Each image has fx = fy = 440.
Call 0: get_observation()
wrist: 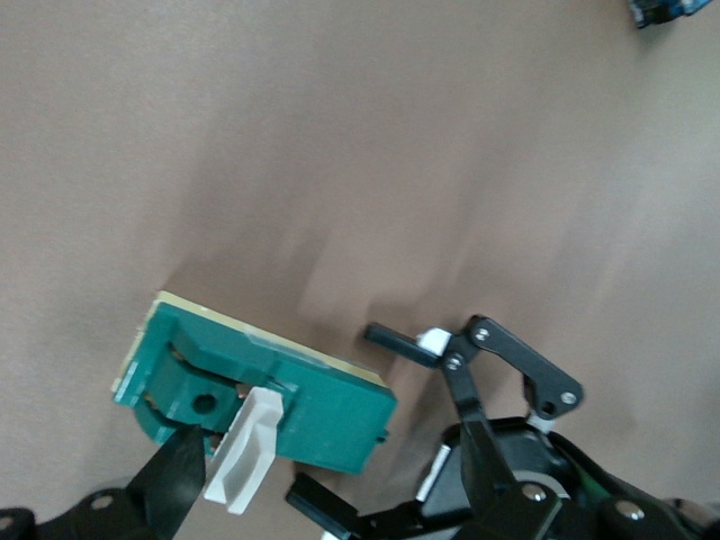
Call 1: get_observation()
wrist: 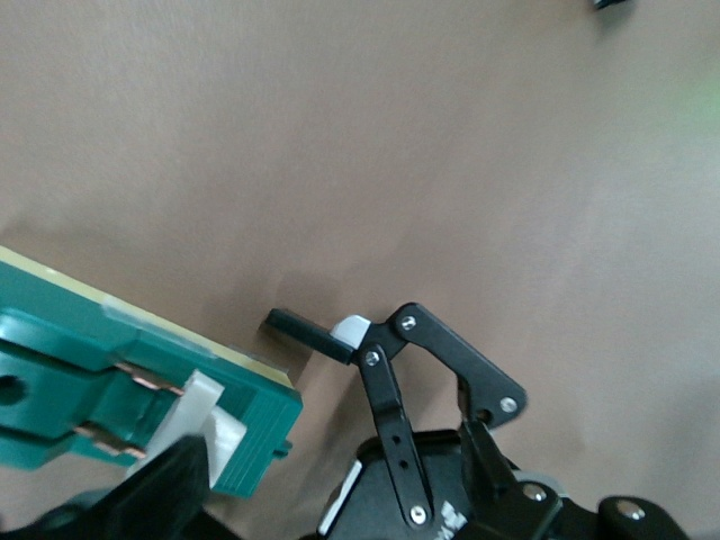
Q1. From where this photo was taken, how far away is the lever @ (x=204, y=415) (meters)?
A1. 0.137 m.

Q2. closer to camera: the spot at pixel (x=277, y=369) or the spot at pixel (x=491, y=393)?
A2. The spot at pixel (x=491, y=393).

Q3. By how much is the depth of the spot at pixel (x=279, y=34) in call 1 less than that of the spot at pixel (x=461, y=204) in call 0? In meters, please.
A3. 0.065 m.

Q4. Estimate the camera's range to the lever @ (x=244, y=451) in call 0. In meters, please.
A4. 0.144 m.

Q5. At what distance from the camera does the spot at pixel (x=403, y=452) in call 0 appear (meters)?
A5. 0.254 m.

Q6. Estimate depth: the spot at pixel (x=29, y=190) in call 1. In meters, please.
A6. 0.144 m.

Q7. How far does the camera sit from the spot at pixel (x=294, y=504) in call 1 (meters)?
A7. 0.208 m.

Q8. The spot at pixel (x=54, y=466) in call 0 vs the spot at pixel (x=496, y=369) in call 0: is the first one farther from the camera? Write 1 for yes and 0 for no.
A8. 0

